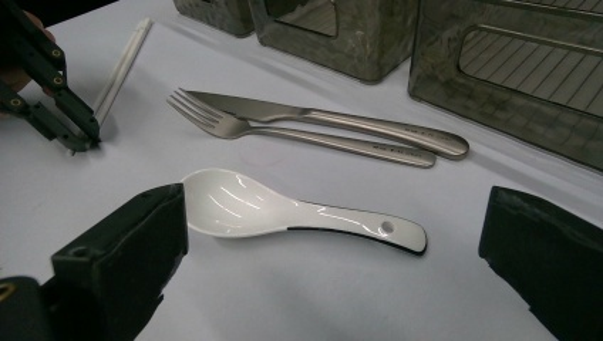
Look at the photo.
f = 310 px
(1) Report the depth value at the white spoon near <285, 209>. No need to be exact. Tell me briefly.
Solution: The white spoon near <285, 209> has a depth from the camera of 174 mm.
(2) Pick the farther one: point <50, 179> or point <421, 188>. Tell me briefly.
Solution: In this photo, of point <50, 179> and point <421, 188>, the more distant one is point <50, 179>.
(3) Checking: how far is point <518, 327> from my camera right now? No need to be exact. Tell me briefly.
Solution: From the viewpoint of this photo, point <518, 327> is 123 mm away.
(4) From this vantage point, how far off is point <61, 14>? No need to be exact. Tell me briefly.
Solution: From where the picture was taken, point <61, 14> is about 494 mm away.
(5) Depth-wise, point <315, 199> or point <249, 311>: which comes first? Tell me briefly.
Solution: Depth-wise, of point <315, 199> and point <249, 311>, the nearer is point <249, 311>.
